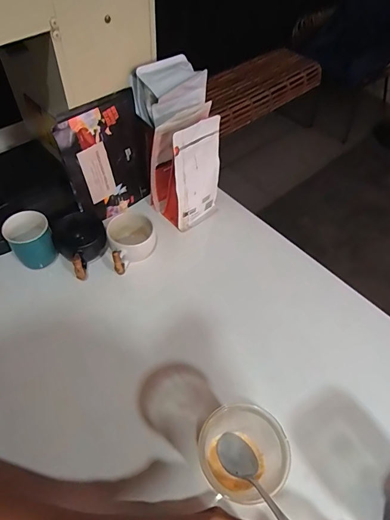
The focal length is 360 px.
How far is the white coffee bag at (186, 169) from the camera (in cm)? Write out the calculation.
Opposite edges: (186, 127), (184, 231)
Physical size ≈ 17.9 cm
Size in the image = sqrt((186 - 184)^2 + (231 - 127)^2) = 104 px
Distance = focal length * physical size / size in the image = 360 * 17.9 / 104 = 62.0 cm
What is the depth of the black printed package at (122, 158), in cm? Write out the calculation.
Opposite edges: (90, 102), (131, 205)
Physical size ≈ 19.0 cm
Size in the image = sqrt((131 - 90)^2 + (205 - 102)^2) = 111 px
Distance = focal length * physical size / size in the image = 360 * 19.0 / 111 = 61.6 cm
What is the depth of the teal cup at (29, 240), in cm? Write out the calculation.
Opposite edges: (17, 212), (45, 267)
Physical size ≈ 9.7 cm
Size in the image = sqrt((45 - 17)^2 + (267 - 212)^2) = 62 px
Distance = focal length * physical size / size in the image = 360 * 9.7 / 62 = 56.3 cm
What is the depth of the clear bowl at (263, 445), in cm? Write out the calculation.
Opposite edges: (244, 403), (244, 505)
Physical size ≈ 11.2 cm
Size in the image = 505 - 403 = 102 px
Distance = focal length * physical size / size in the image = 360 * 11.2 / 102 = 39.5 cm
